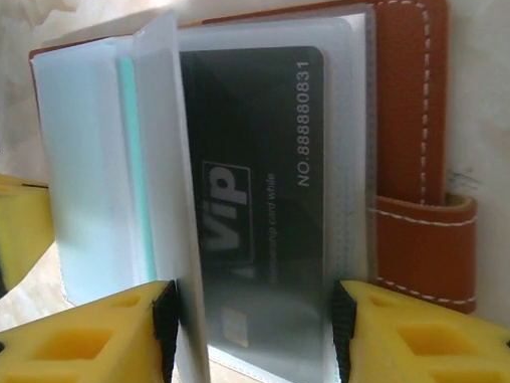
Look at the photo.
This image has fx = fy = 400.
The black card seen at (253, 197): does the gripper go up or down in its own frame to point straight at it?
up
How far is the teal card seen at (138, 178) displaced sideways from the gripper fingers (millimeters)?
left 35
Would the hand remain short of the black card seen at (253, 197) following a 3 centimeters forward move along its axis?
No
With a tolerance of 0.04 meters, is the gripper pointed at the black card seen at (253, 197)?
Yes
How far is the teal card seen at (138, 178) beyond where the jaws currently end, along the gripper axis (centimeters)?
3.5
